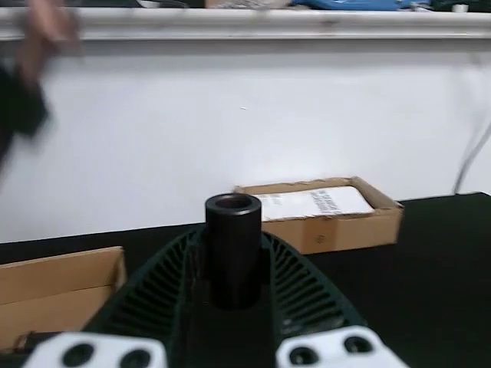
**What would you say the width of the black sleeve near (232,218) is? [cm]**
1.9 centimetres.

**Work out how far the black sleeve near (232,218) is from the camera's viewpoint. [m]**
0.115 metres.

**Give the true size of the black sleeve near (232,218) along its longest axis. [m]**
0.041 metres.

